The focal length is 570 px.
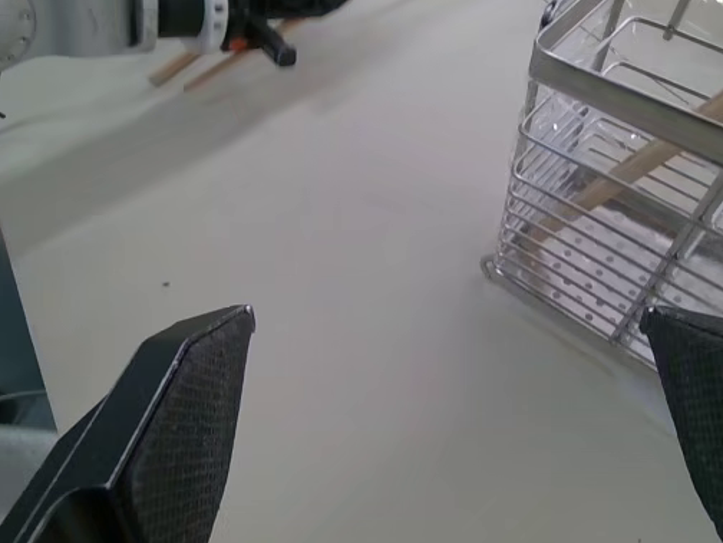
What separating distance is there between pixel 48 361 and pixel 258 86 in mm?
220

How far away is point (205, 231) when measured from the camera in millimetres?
319

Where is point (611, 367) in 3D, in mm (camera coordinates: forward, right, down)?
(258, 115, 44)

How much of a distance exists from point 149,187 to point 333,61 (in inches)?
6.17

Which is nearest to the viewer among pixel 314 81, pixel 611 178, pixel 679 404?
pixel 679 404

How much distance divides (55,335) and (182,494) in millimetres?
256

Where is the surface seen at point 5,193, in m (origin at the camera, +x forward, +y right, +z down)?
(0.344, -0.218, -0.048)

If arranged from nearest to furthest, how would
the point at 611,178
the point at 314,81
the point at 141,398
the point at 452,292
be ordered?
the point at 141,398
the point at 611,178
the point at 452,292
the point at 314,81

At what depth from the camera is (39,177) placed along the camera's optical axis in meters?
0.350

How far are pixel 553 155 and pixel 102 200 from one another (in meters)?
0.258

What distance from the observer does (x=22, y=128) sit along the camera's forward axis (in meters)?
0.377

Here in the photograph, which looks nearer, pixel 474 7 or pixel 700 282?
pixel 700 282

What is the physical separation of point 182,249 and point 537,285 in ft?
0.619

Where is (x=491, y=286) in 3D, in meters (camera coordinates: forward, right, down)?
(0.289, 0.066, 0.008)

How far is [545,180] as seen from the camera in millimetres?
219

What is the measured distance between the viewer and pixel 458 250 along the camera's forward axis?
0.994 feet

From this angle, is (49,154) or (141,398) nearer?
(141,398)

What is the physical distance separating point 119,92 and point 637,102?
0.348 meters

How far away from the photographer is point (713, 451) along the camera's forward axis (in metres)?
0.080

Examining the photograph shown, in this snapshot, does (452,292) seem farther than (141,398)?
Yes

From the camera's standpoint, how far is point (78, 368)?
0.275m

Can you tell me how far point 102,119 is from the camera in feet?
1.240

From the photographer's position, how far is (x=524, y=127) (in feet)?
0.639
